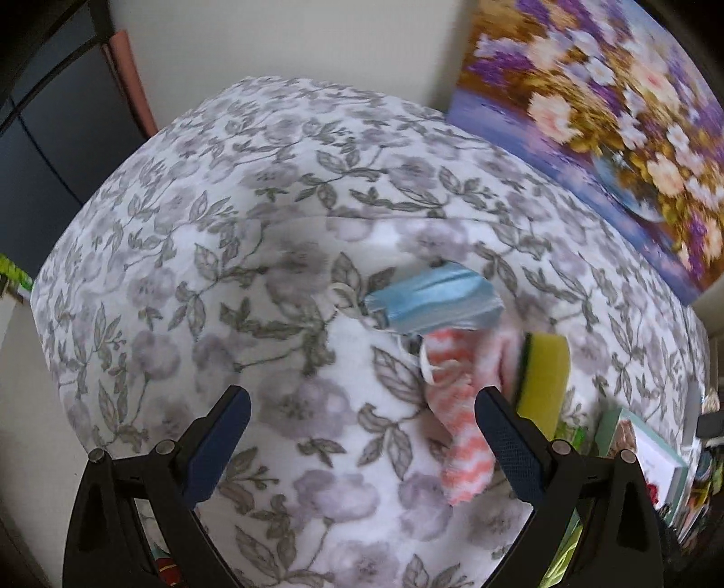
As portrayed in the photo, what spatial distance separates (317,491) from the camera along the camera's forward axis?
181 mm

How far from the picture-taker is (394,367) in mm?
220

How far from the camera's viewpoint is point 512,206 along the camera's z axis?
0.961ft

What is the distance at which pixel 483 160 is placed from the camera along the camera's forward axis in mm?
324

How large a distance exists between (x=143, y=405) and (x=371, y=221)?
28.9cm

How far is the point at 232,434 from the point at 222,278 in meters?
0.19

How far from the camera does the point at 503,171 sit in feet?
1.05

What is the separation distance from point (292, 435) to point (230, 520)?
0.10 m

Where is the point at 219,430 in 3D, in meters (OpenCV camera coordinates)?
(-0.048, 0.041, 0.080)

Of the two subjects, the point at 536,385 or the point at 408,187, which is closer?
the point at 536,385

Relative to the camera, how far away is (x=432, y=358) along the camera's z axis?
0.20 m

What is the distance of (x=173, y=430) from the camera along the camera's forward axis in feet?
0.62

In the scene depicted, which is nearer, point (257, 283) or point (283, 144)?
point (257, 283)

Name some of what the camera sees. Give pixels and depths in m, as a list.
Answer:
- blue face mask (435, 303): 0.201 m
- pink-and-white cloth (462, 421): 0.155 m

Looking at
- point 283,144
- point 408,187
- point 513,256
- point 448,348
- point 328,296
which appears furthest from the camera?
point 283,144

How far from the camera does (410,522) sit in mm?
171

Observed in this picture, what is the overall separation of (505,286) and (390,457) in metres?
0.19

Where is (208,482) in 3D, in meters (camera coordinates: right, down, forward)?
(-0.048, 0.055, 0.066)
